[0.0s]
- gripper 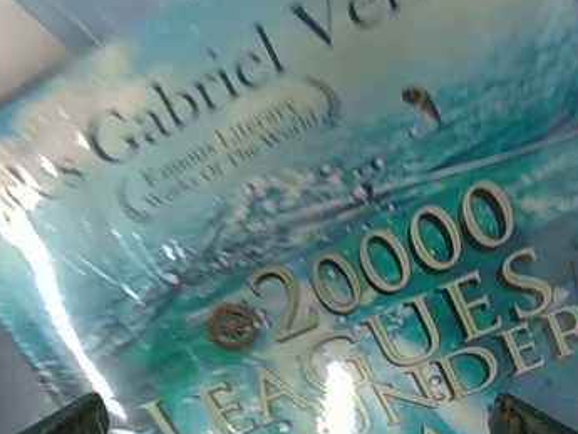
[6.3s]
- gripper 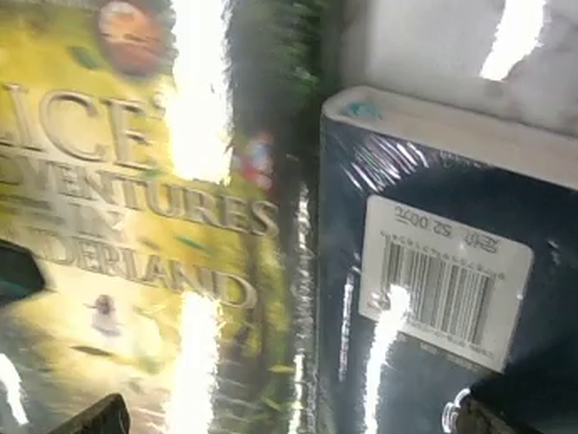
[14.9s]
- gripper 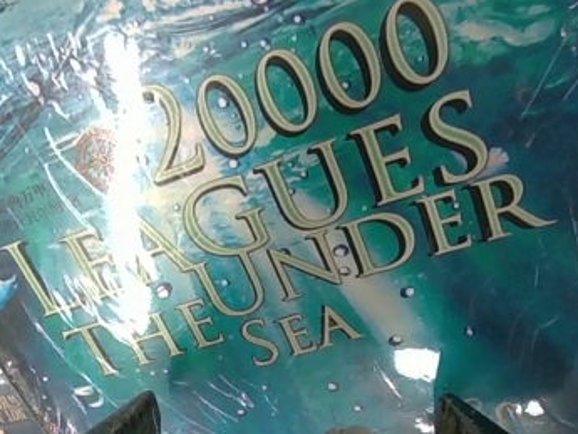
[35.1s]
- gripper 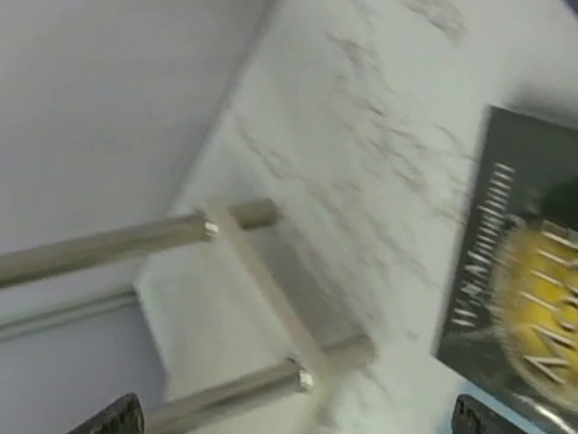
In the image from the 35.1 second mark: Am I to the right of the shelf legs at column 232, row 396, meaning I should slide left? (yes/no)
yes
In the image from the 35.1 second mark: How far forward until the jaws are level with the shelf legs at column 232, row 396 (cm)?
The shelf legs at column 232, row 396 is 17.1 cm ahead.
